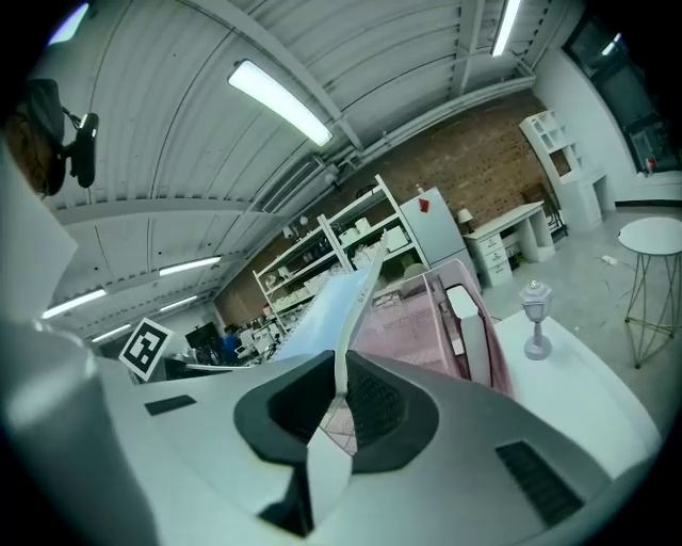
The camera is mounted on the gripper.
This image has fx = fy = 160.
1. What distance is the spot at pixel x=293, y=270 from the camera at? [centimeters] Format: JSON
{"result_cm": 348.1}
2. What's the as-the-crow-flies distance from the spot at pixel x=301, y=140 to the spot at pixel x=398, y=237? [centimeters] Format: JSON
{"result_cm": 181.9}
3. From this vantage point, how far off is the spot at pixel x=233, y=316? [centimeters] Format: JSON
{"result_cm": 536.3}
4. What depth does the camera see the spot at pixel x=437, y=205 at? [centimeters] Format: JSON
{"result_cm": 169.0}
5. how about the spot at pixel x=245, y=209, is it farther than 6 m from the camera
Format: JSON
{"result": false}
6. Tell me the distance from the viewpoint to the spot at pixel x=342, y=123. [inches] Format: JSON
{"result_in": 59.8}
